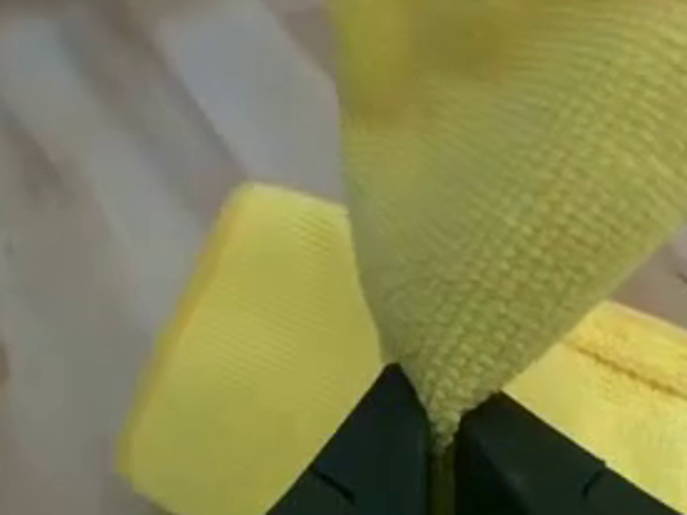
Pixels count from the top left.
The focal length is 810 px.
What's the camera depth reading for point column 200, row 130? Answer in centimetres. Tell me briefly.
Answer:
That's 29.1 centimetres.
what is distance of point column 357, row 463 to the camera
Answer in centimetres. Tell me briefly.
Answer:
About 7.4 centimetres from the camera.
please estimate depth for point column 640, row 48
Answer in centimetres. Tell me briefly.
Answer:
That's 9.0 centimetres.
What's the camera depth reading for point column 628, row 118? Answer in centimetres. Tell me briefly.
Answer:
Close to 9.1 centimetres.
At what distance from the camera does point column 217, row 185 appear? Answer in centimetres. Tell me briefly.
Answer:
About 27.3 centimetres from the camera.
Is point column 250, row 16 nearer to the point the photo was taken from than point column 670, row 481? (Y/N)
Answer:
N.
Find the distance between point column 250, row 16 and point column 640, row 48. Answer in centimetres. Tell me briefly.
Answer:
26.0 centimetres or so.
